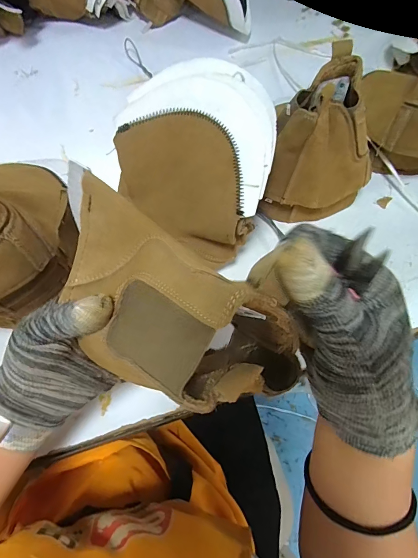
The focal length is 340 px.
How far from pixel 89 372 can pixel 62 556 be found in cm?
13.2

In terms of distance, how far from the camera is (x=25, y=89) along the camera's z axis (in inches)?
25.08

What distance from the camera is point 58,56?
66.5 centimetres

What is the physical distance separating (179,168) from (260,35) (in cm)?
53.2

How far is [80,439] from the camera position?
0.36 m

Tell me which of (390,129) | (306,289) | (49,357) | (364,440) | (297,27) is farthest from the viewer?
(297,27)

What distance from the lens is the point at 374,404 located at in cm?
17.5

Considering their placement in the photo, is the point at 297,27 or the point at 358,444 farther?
the point at 297,27

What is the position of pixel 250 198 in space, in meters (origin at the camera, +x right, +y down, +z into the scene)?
(0.042, -0.082, 0.342)

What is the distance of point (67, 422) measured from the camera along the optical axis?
362 millimetres

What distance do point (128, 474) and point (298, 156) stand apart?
0.43 meters

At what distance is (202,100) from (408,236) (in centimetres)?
33.1

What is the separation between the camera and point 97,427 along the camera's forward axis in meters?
0.36

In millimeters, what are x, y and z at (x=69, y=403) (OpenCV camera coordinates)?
(-107, 95, 257)

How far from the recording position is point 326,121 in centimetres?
34.3

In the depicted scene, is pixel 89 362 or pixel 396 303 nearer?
pixel 396 303

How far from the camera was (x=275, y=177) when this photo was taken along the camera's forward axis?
0.41 meters

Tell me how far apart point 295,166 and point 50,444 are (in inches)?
16.04

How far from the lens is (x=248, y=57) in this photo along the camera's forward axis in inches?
26.28

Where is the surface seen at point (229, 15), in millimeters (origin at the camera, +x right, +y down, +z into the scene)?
(38, -503, 641)

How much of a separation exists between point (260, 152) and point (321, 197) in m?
0.12

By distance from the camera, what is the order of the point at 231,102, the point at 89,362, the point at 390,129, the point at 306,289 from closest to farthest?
the point at 306,289 → the point at 89,362 → the point at 231,102 → the point at 390,129

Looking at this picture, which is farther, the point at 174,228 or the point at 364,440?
the point at 174,228
